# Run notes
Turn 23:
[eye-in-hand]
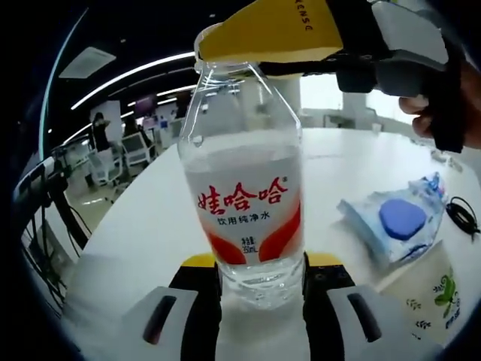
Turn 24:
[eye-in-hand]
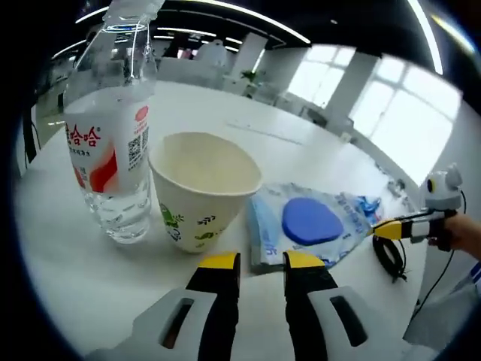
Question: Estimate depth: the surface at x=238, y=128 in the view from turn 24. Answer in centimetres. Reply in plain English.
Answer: The camera is 38.6 cm from the surface at x=238, y=128 in the view from turn 24.

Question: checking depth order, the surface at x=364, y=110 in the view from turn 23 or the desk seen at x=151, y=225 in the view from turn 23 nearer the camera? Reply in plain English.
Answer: The desk seen at x=151, y=225 in the view from turn 23, by the look of it.

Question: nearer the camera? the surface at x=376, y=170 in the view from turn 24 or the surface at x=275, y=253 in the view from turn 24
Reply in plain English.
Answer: I'd say the surface at x=275, y=253 in the view from turn 24.

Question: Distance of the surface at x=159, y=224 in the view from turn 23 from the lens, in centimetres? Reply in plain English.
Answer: The depth is 20.1 cm.

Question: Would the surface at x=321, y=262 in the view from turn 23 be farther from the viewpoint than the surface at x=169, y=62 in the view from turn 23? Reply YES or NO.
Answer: NO

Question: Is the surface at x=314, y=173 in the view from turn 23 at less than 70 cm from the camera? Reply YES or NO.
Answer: YES

